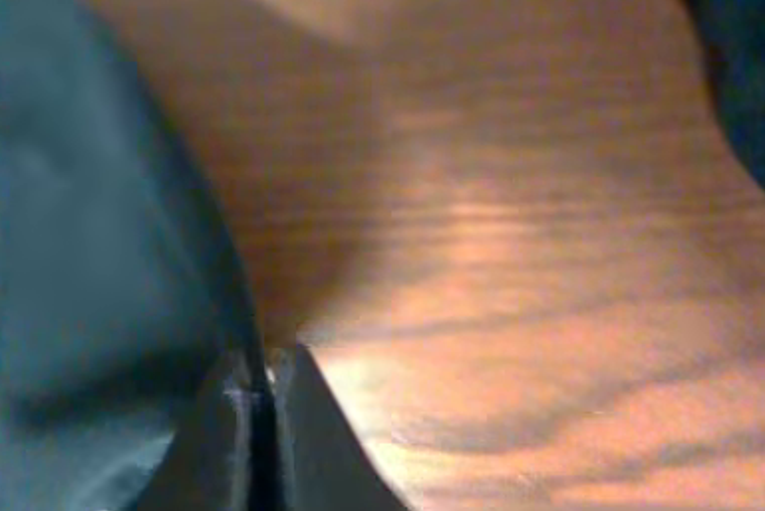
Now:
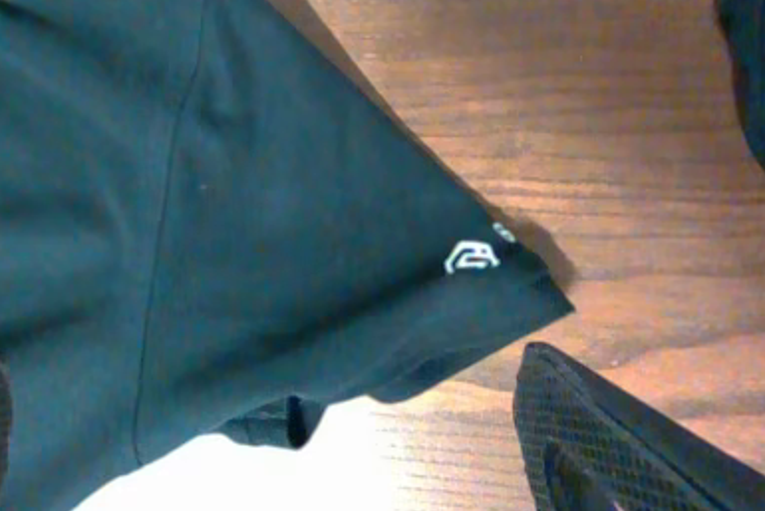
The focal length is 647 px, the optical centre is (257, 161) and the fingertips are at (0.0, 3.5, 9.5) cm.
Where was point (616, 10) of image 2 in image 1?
out of view
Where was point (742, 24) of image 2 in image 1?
[712, 2]
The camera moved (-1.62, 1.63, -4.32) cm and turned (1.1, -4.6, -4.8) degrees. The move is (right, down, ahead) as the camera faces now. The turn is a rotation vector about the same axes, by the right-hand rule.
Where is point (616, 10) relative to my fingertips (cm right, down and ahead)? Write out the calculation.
In image 1: out of view, so can't triangulate
Estimated depth ≈ 23.9 cm
Right of the camera = (x - centre x) * depth / focal length = (616 - 257) * 23.9 / 647 = 13.3 cm
Down from the camera = (y - centre y) * depth / focal length = (10 - 161) * 23.9 / 647 = -5.6 cm
From the fingertips = (right, down, depth) - fingertips = (13.3, -5.6, 23.9) - (0.0, 3.5, 9.5) = (13.3, -9.1, 14.4) cm
Between the fingers? no
